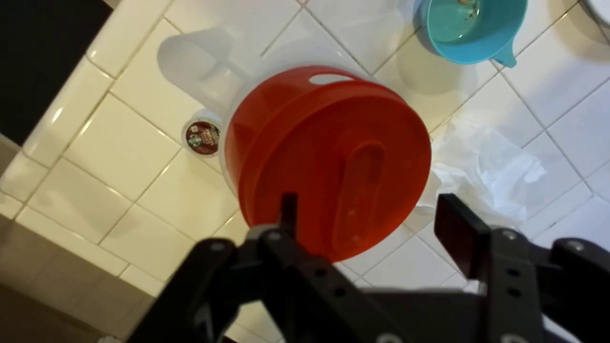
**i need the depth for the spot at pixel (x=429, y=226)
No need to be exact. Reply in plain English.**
I'd estimate 52 centimetres.

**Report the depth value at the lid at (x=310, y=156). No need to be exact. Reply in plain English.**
It's 18 centimetres away.

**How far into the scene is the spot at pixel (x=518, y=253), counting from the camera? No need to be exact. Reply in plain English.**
Approximately 11 centimetres.

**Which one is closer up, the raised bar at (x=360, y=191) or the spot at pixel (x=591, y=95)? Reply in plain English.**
the raised bar at (x=360, y=191)

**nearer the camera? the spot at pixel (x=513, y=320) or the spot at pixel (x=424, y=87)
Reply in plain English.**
The spot at pixel (x=513, y=320) sits closer.

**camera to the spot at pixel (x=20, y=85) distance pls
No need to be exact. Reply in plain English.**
Estimated at 111 centimetres.

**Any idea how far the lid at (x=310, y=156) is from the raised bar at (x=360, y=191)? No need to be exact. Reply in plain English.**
Roughly 4 centimetres.

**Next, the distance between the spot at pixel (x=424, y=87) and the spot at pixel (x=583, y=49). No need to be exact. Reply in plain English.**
That's roughly 19 centimetres.

